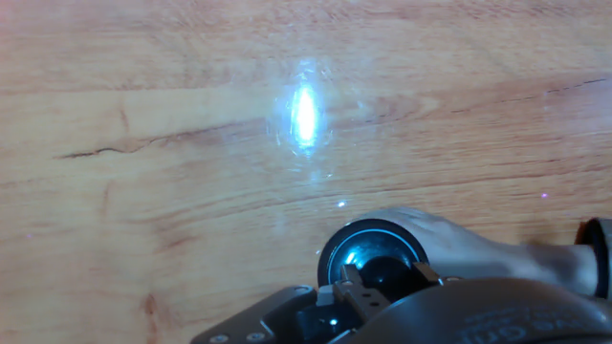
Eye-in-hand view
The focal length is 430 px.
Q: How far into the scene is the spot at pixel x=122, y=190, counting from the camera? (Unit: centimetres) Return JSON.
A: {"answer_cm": 38.9}
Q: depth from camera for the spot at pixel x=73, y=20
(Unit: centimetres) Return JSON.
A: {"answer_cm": 39.5}
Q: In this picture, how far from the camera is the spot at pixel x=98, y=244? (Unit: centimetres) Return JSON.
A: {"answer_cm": 38.9}
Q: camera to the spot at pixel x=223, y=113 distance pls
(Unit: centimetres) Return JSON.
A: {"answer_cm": 38.5}
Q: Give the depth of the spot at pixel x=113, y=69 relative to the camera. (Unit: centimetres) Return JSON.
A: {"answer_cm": 39.2}
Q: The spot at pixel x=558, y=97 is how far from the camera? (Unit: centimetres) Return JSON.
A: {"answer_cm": 36.6}
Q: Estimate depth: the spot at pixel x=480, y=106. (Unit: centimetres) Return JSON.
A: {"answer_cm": 37.0}
